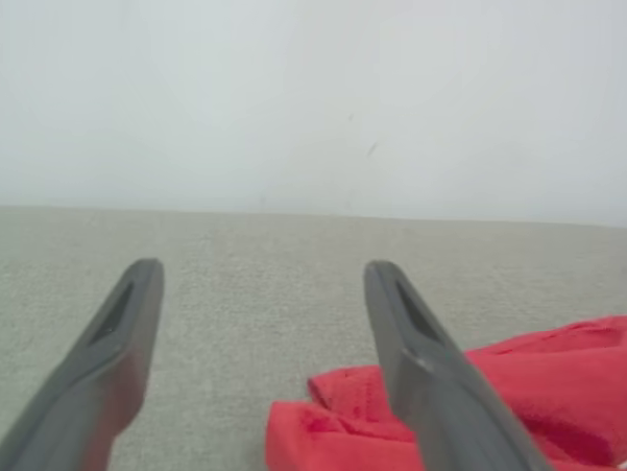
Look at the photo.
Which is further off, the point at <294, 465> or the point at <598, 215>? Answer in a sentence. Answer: The point at <598, 215> is farther.
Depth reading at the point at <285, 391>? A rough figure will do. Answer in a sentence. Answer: That's 23cm.
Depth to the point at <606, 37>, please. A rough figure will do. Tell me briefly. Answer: Maybe 60cm.
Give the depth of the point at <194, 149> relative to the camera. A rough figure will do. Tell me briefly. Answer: 55cm, roughly.
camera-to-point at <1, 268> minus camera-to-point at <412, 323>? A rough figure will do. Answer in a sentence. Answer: It's 19cm deeper.
